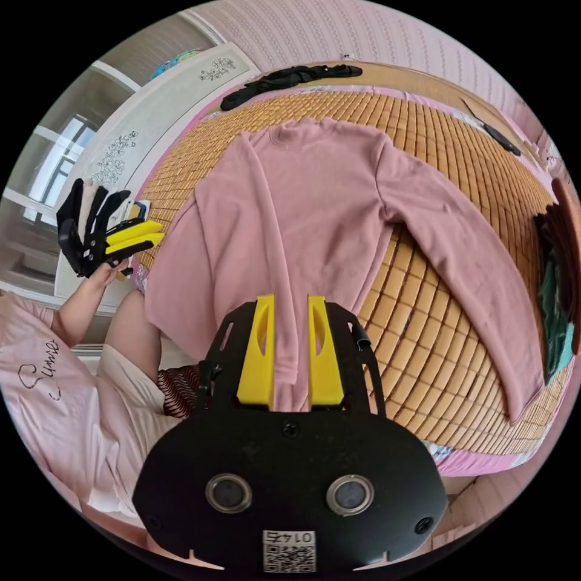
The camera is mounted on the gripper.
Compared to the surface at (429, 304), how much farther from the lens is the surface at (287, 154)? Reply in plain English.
In this image, the surface at (287, 154) is behind the surface at (429, 304) by roughly 11.3 centimetres.

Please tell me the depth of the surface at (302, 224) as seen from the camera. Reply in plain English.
The z-distance from the camera to the surface at (302, 224) is 25.1 centimetres.

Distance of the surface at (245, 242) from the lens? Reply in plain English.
The camera sees the surface at (245, 242) at a depth of 27.5 centimetres.

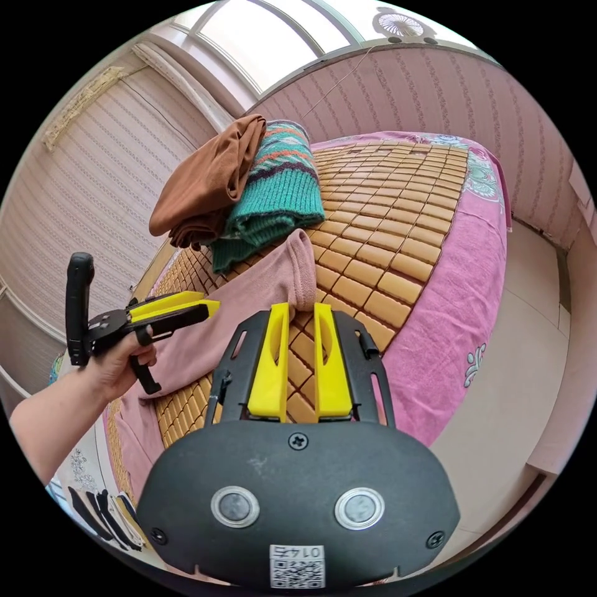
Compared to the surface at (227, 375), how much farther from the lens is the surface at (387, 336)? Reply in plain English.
In this image, the surface at (387, 336) is behind the surface at (227, 375) by roughly 6.3 centimetres.

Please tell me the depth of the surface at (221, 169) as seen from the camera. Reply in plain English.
The z-distance from the camera to the surface at (221, 169) is 18.1 centimetres.

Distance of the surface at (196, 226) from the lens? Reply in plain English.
The camera sees the surface at (196, 226) at a depth of 23.9 centimetres.

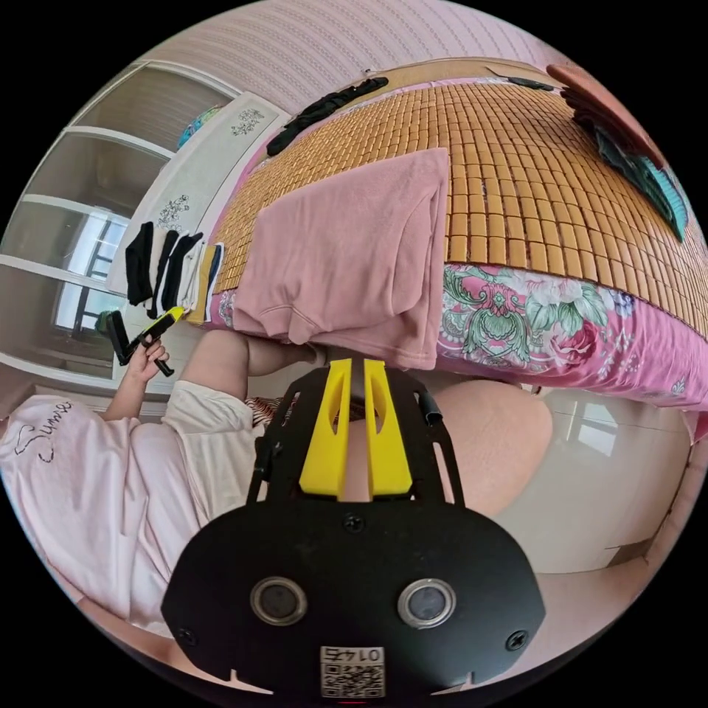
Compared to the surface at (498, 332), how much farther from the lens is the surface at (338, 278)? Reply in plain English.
In this image, the surface at (338, 278) is behind the surface at (498, 332) by roughly 7.3 centimetres.

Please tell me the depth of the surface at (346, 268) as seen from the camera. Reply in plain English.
The z-distance from the camera to the surface at (346, 268) is 26.7 centimetres.

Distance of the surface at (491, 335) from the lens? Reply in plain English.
The camera sees the surface at (491, 335) at a depth of 20.8 centimetres.

